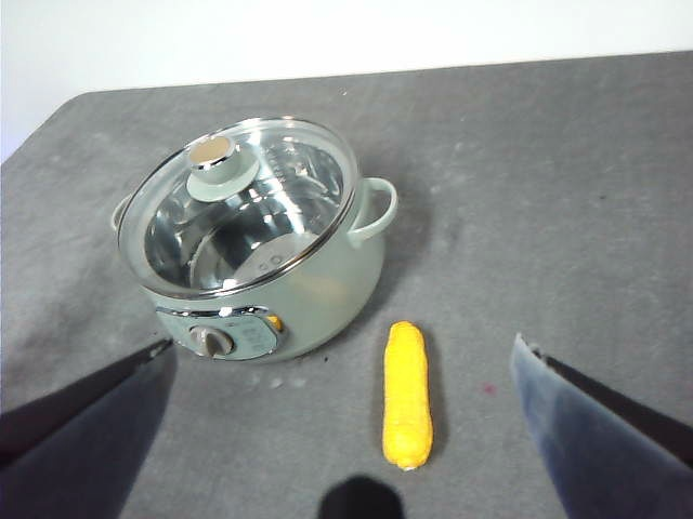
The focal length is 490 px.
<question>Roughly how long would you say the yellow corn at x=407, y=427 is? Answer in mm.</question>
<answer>130 mm</answer>
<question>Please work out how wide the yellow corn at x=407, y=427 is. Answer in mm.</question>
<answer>37 mm</answer>
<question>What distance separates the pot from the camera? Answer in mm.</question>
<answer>572 mm</answer>
